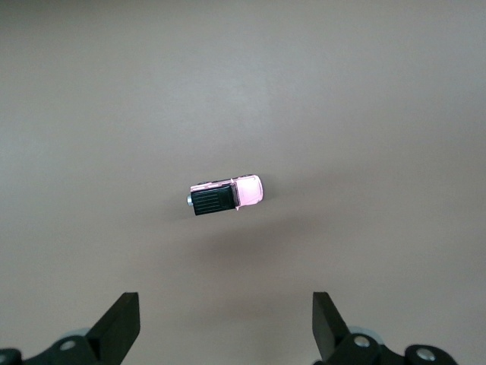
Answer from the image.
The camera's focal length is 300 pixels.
<question>Please estimate how far the jeep at (225, 196) lies ahead of the gripper tips along its pointing axis.
A: 60.2 centimetres B: 33.8 centimetres</question>
<answer>B</answer>
<question>In the robot's wrist image, does the tool tip move up or down to aim at the jeep at (225, 196)?
A: down B: up</question>
<answer>B</answer>
<question>To center the gripper on the jeep at (225, 196), go left or right?
A: left B: right</question>
<answer>A</answer>
